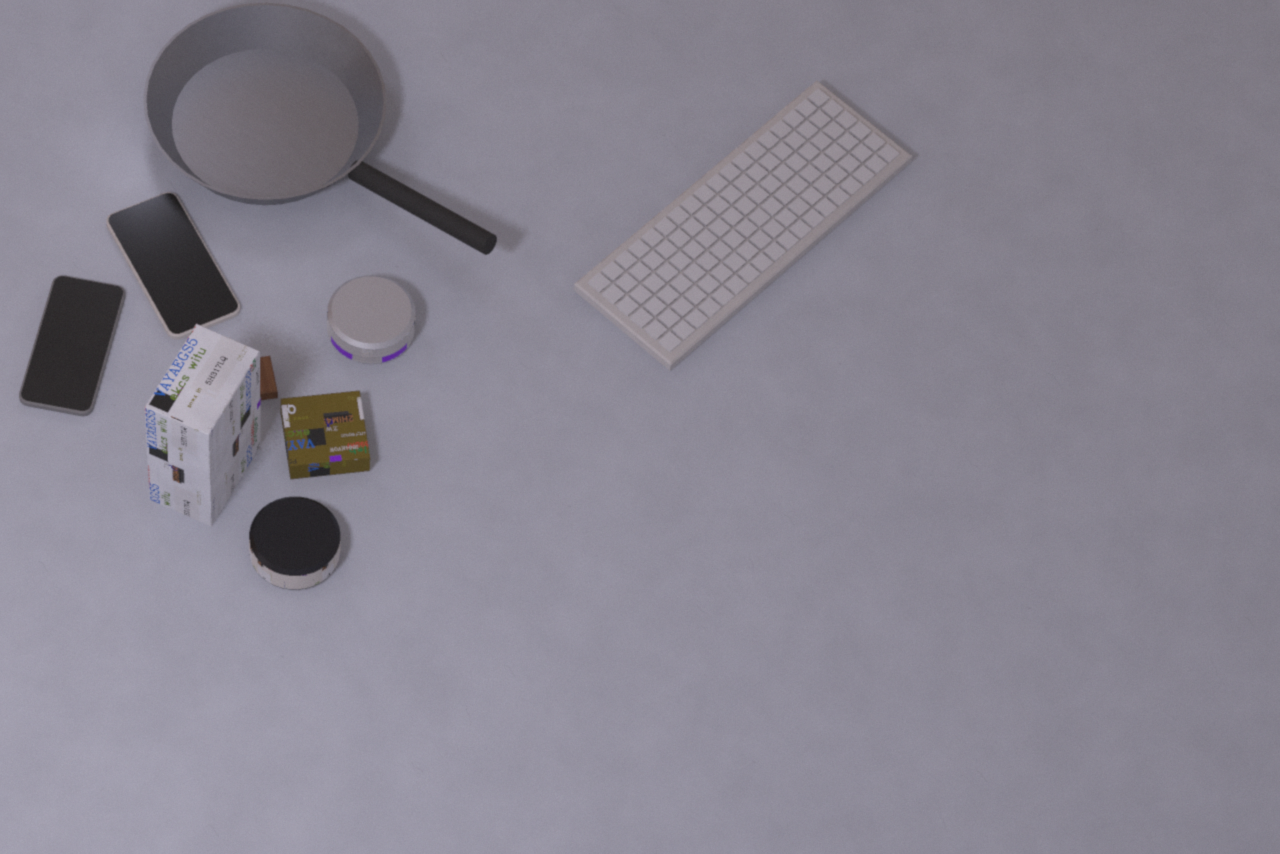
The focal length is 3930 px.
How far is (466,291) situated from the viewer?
3847 mm

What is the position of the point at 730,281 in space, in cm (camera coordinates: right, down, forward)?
(8.9, -14.3, 385.7)

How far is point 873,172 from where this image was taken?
12.934ft

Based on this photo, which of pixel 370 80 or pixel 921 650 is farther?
pixel 370 80

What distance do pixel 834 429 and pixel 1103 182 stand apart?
0.41 m

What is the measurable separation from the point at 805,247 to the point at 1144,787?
2.132 feet

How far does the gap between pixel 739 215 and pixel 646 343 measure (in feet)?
0.58

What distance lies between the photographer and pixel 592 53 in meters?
4.01

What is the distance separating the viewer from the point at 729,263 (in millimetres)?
3868

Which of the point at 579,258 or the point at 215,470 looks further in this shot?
the point at 579,258

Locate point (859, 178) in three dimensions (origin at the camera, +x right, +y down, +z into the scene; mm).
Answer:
(220, -249, 3933)

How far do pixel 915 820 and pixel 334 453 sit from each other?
647 mm

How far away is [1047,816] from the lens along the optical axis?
3.60 metres

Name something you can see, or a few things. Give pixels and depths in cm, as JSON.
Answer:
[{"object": "pan", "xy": [278, 111], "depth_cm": 393.6}]

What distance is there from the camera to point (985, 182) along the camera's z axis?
3.96 meters

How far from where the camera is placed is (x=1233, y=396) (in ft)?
12.64

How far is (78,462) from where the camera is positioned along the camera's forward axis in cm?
371.4
